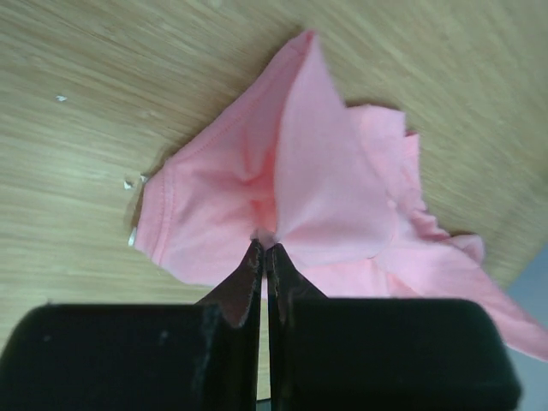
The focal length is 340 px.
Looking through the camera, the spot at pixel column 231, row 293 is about 3.5 inches away.
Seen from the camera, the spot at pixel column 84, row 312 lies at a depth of 1.3 inches.
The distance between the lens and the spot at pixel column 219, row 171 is 8.9 inches.
